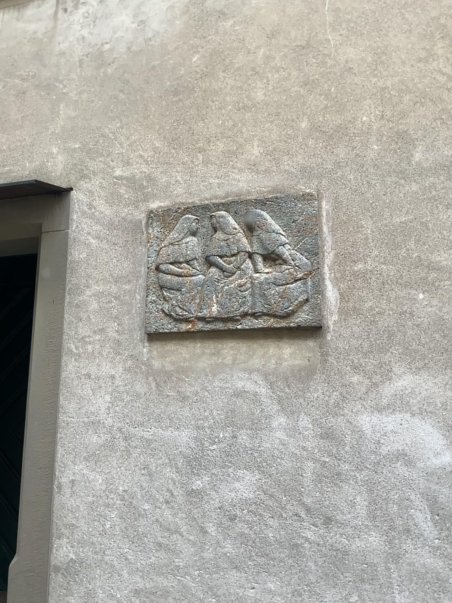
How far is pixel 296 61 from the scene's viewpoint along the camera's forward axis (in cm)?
232

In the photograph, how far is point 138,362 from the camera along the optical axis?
222 cm

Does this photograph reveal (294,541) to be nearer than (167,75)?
Yes

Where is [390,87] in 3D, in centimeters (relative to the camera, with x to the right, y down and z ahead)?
(72, -90, 218)

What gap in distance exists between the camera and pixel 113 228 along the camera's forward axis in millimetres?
2383

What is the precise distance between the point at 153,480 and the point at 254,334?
2.43 ft

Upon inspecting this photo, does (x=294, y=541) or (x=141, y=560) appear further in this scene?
(x=141, y=560)

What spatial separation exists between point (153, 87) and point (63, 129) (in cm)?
52

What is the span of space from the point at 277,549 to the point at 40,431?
1157 millimetres

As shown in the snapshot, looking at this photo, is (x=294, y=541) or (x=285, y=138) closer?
(x=294, y=541)

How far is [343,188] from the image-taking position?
214 centimetres

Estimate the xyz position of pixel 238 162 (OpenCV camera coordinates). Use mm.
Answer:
(58, -606, 2297)

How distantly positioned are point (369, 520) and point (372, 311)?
0.79 m

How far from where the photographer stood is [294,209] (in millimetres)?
2162

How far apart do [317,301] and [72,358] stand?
44.7 inches

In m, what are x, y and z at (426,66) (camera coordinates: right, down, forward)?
(0.86, -0.98, 2.15)

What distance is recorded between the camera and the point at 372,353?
6.48ft

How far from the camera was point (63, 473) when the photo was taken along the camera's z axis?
2195 mm

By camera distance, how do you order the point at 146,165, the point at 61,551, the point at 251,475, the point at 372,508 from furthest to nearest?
the point at 146,165 > the point at 61,551 > the point at 251,475 > the point at 372,508

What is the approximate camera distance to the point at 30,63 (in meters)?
2.75

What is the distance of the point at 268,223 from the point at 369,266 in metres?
0.46

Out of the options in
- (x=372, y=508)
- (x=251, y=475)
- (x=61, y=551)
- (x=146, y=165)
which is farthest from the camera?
(x=146, y=165)

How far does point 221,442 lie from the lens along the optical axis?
6.74ft
